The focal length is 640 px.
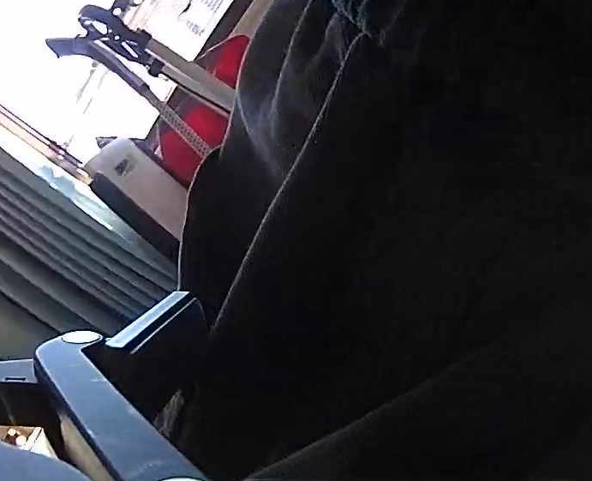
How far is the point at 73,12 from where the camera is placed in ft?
6.47

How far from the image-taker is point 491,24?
0.10m

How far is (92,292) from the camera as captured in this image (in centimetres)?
201.2

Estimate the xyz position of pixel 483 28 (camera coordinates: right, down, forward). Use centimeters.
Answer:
(3.1, -3.6, 10.1)

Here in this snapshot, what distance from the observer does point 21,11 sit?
77.67 inches

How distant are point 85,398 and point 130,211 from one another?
111.6cm

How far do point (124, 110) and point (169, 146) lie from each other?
2.259 ft

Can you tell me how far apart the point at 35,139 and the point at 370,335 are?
2.15 metres

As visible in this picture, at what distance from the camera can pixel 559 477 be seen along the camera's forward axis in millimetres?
65

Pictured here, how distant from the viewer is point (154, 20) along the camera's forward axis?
6.467 feet

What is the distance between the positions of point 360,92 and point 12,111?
7.400 feet

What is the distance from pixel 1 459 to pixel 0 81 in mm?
2308

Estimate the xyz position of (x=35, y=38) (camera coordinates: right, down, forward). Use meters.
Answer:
(-0.918, -0.665, 2.006)

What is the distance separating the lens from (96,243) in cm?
194.8

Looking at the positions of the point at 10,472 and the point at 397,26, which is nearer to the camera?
the point at 10,472

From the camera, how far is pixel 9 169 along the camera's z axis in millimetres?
1882

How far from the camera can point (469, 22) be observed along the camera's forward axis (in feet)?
0.33

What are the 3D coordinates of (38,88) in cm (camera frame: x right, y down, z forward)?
(-90.9, -50.0, 206.5)

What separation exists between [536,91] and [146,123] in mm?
2077
